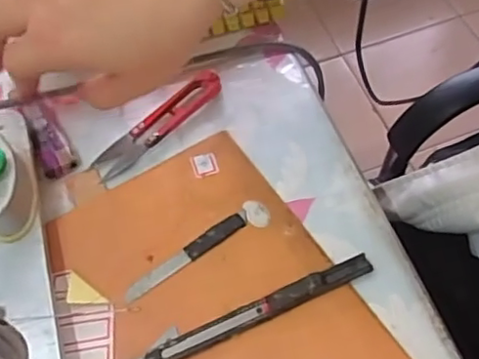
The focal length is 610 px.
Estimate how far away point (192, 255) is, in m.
0.34
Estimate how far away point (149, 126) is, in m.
0.39
